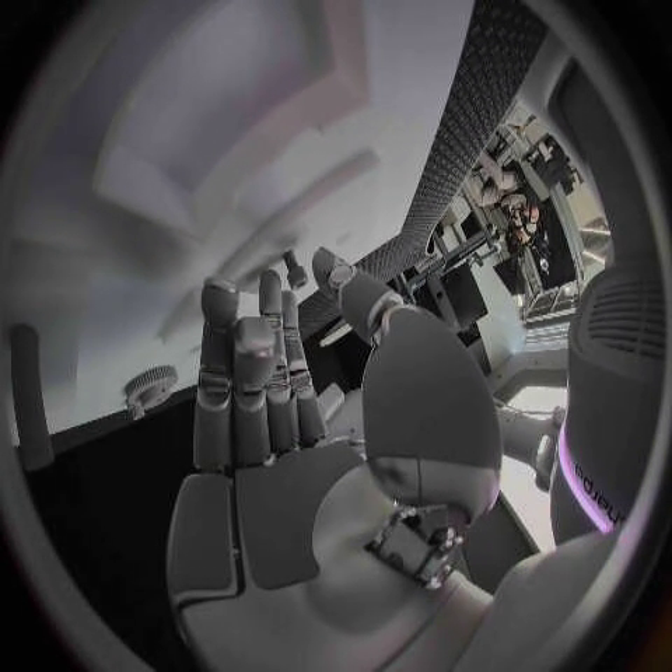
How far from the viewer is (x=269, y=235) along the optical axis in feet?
0.31

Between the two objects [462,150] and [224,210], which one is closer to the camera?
[224,210]

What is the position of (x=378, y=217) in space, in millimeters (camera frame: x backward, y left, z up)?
(-157, -43, 86)

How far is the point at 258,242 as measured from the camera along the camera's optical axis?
0.10 metres

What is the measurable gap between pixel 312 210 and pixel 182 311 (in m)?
0.10

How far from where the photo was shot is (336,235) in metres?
0.14

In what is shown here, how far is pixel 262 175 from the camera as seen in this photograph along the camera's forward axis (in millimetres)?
65

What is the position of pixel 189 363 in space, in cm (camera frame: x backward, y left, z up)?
(-18.2, 16.6, -2.7)

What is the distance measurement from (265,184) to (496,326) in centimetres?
398.6

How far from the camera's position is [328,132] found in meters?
0.06

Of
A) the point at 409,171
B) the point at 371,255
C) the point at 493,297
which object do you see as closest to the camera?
the point at 409,171

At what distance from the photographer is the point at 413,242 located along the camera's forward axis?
336mm

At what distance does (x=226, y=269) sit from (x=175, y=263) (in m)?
0.03

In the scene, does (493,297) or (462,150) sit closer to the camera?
(462,150)

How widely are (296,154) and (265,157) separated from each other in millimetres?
14

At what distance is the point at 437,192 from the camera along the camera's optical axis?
0.18m

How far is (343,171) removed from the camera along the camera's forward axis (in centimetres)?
8.5

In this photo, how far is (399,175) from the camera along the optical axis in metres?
0.11

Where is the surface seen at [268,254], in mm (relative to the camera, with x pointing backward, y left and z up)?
(-107, 39, 40)

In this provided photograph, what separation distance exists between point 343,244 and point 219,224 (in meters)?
0.11

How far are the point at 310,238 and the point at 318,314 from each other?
29.9 centimetres

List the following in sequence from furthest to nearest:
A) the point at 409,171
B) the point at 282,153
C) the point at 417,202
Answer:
the point at 417,202 > the point at 409,171 > the point at 282,153

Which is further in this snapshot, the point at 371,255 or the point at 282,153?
the point at 371,255
